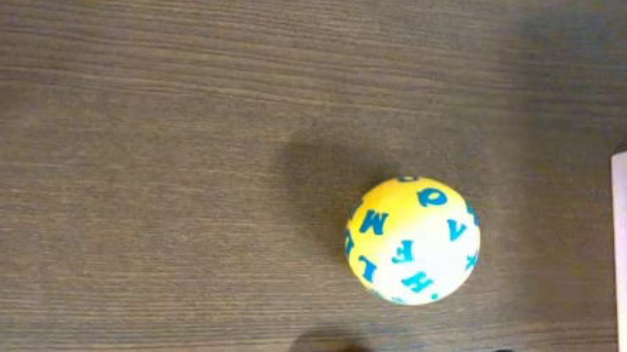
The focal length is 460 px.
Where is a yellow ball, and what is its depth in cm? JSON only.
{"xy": [413, 235], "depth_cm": 21.1}
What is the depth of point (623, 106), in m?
0.310
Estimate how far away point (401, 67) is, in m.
0.292
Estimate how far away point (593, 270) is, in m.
0.291
